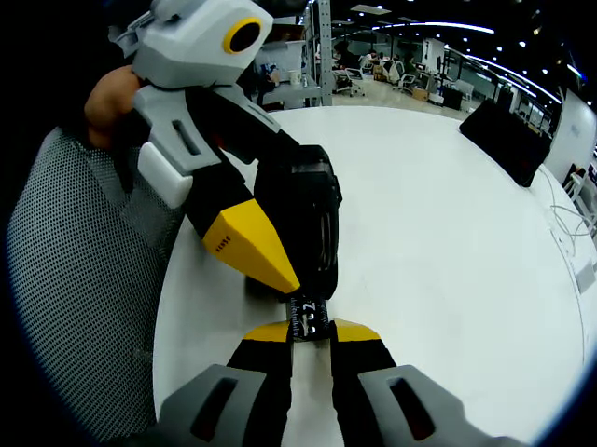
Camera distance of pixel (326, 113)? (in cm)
37.0
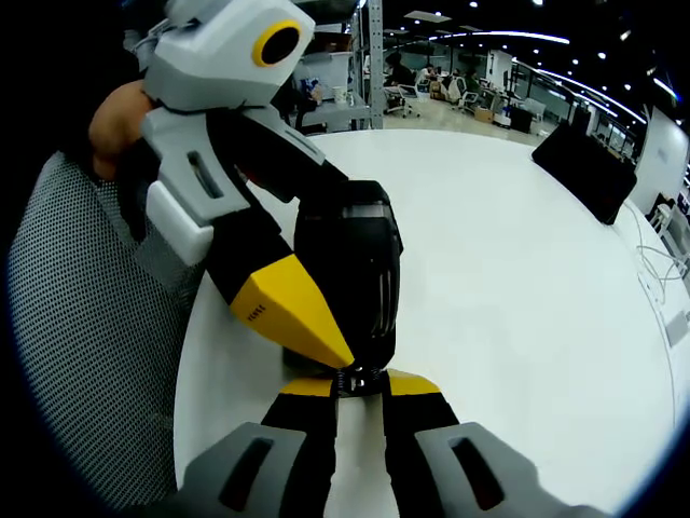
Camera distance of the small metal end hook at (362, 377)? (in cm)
10.8
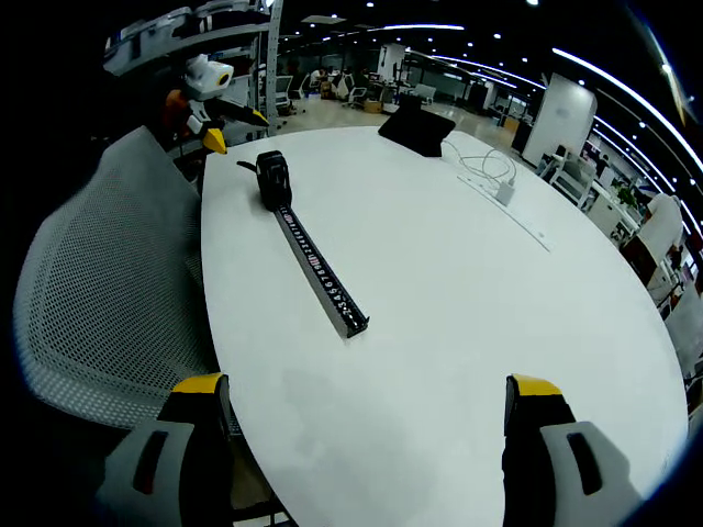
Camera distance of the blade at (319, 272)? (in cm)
26.2
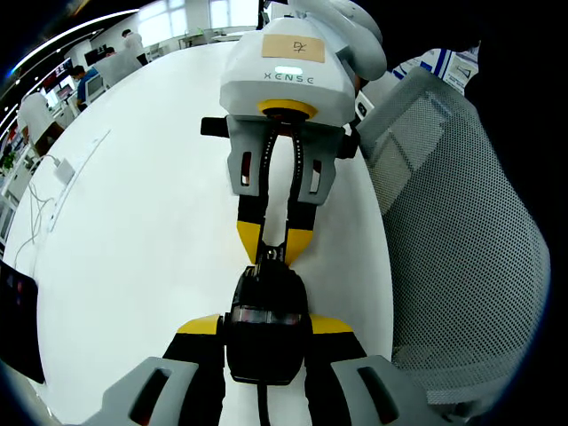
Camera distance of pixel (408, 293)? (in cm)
17.6
